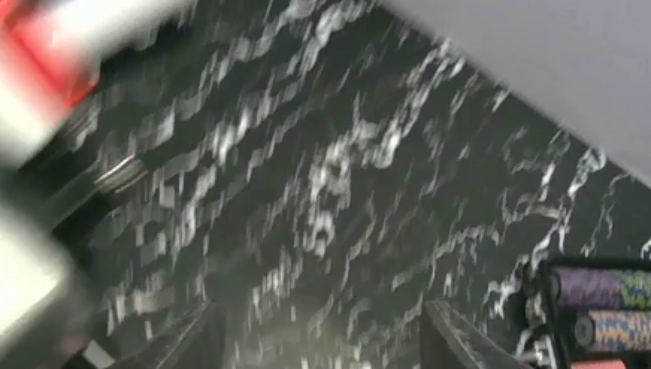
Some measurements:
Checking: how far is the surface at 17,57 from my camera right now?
Approx. 0.09 metres
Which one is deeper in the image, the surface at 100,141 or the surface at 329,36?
The surface at 329,36
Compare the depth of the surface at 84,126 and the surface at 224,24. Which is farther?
The surface at 224,24
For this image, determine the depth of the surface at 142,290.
Approx. 0.56 metres
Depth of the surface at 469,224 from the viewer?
Approx. 0.68 metres
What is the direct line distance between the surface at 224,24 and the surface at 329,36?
Approx. 0.12 metres
